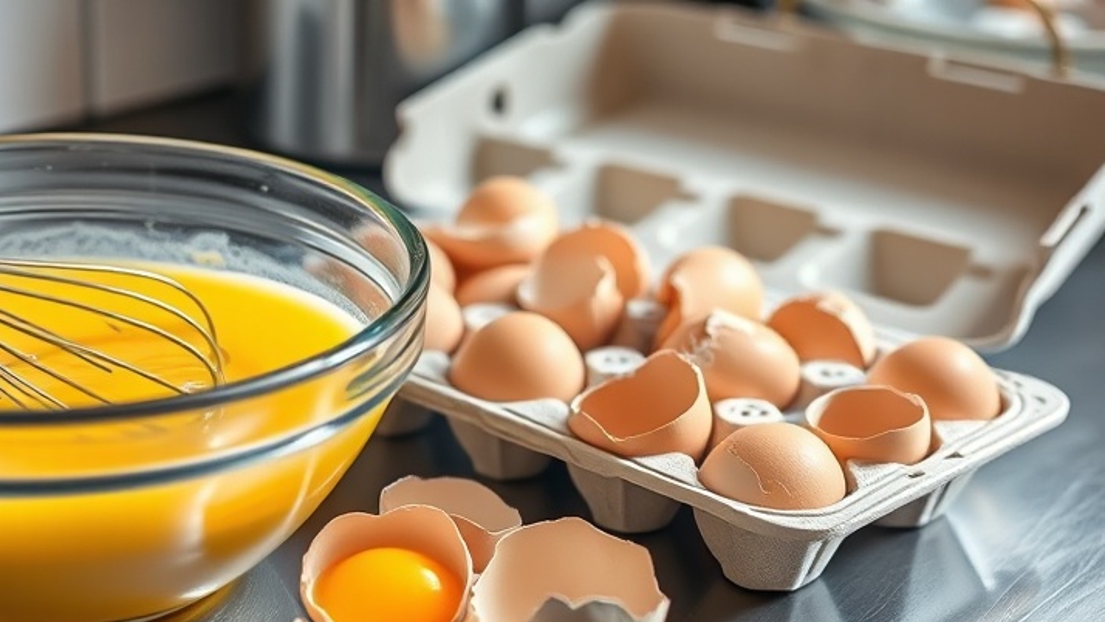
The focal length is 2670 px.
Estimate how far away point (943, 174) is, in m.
1.07
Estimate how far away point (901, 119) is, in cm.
107.8
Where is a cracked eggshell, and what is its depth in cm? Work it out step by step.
Position in the image: (568, 605)
Edge pixels: (474, 593), (666, 616)
Size in pixels = √((666 - 474)² + (616 - 593)²) = 193 px
Real size ≈ 5.2 cm
Depth = focal length · real size / size in pixels = 2670 · 5.2 / 193 = 71.9 cm
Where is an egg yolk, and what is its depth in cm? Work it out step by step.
Position in the image: (390, 594)
Edge pixels: (314, 590), (458, 601)
Size in pixels = √((458 - 314)² + (601 - 590)²) = 144 px
Real size ≈ 3.8 cm
Depth = focal length · real size / size in pixels = 2670 · 3.8 / 144 = 70.5 cm
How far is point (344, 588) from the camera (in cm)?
71.5
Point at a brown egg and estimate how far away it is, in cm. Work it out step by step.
Position in the image: (774, 468)
Edge pixels: (701, 463), (844, 475)
Size in pixels = √((844 - 701)² + (475 - 463)²) = 144 px
Real size ≈ 4.0 cm
Depth = focal length · real size / size in pixels = 2670 · 4.0 / 144 = 74.2 cm
